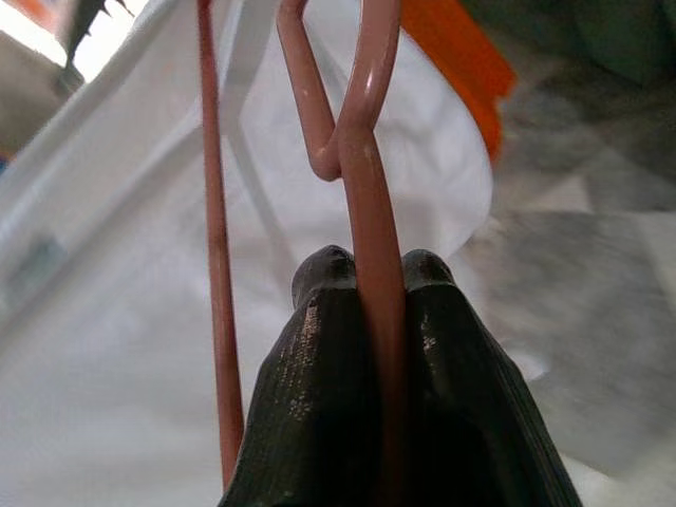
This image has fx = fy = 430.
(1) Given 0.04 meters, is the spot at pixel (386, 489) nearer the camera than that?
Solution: no
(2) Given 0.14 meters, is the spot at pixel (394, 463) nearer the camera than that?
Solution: yes
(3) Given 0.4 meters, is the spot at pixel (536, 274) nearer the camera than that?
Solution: no
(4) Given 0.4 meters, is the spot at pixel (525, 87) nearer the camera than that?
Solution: no
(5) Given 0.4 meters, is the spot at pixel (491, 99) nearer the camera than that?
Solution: no
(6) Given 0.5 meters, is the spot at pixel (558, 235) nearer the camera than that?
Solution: no
